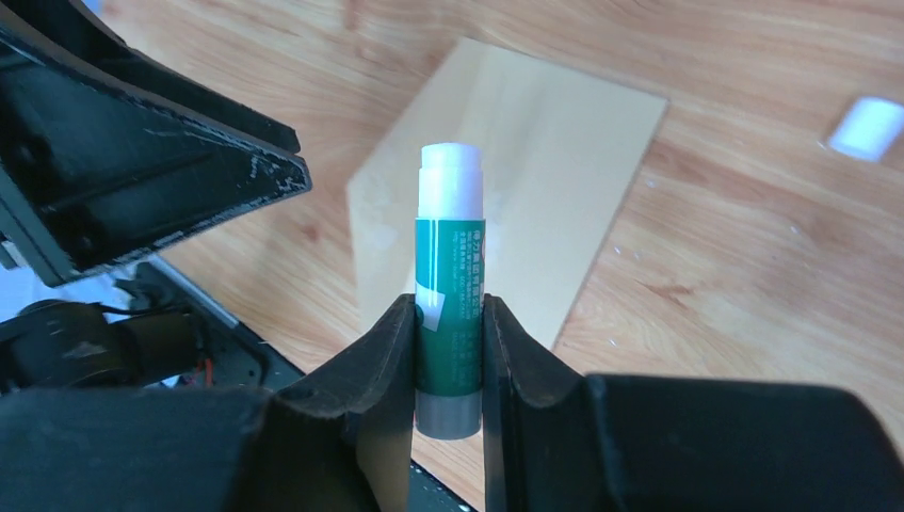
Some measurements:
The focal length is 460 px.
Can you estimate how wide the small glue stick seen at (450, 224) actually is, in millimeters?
To grasp the small glue stick seen at (450, 224), the gripper must open about 18 millimeters.
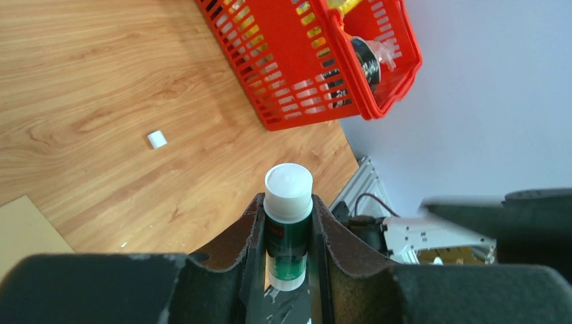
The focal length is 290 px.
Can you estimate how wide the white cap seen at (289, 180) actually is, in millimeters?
To grasp the white cap seen at (289, 180), the gripper must open about 17 millimeters.
